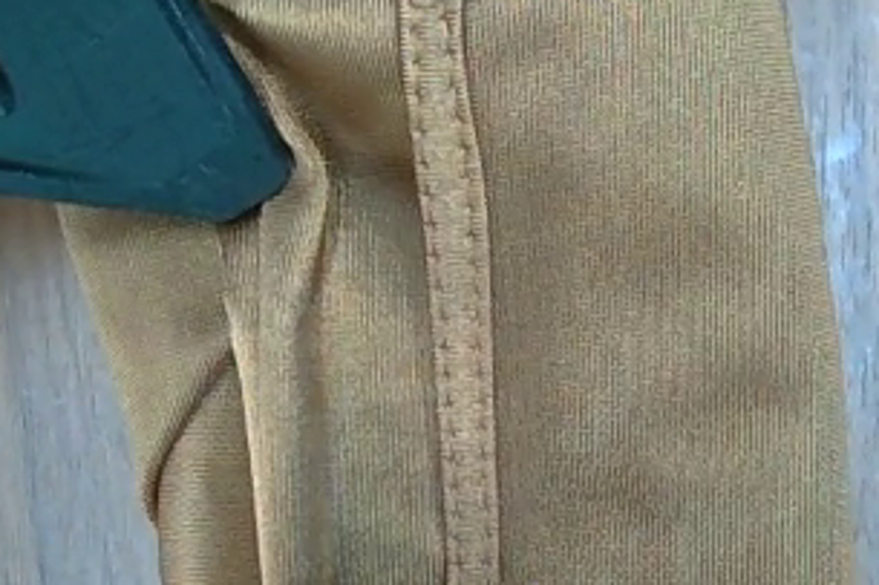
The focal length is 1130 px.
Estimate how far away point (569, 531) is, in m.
0.148
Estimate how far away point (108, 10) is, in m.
0.117
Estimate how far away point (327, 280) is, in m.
0.147
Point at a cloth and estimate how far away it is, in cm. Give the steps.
Pixel: (502, 378)
Endpoints: (161, 576), (845, 471)
Size in the image = √((845 - 161)² + (576 - 471)²) = 692 px
Actual size ≈ 9.4 cm
Distance from the camera = focal length × actual size / size in the image = 1130 × 9.4 / 692 = 15.3 cm
